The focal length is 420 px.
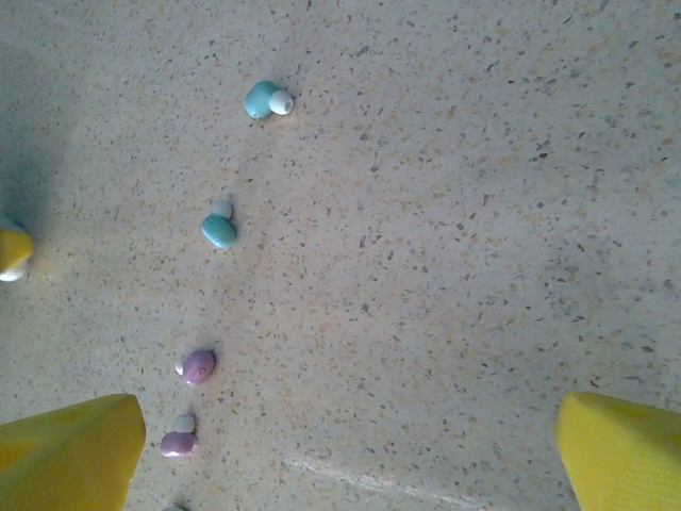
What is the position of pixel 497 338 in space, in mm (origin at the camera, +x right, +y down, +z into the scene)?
(65, 33, 174)

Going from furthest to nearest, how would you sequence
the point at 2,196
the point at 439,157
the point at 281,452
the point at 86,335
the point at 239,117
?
the point at 2,196
the point at 86,335
the point at 239,117
the point at 281,452
the point at 439,157

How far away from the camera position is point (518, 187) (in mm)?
172

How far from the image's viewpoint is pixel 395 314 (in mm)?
196

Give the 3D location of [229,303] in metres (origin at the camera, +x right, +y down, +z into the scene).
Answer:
(-0.066, 0.026, 0.244)

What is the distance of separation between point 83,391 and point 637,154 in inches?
14.52

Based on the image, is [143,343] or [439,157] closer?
[439,157]

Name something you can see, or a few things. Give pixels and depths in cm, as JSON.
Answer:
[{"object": "teal buds", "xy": [218, 230], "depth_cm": 23.4}]

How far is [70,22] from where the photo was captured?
0.334 meters

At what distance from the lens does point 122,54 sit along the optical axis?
0.301 meters

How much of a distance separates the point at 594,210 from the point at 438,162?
0.066 meters

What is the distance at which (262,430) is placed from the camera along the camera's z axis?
9.05 inches

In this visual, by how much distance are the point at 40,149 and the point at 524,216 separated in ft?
1.256

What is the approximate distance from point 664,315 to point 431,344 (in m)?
0.087

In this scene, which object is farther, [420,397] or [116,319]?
[116,319]

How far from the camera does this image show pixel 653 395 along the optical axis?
0.487 feet

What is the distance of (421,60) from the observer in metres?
0.193

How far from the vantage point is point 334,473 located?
0.208 metres
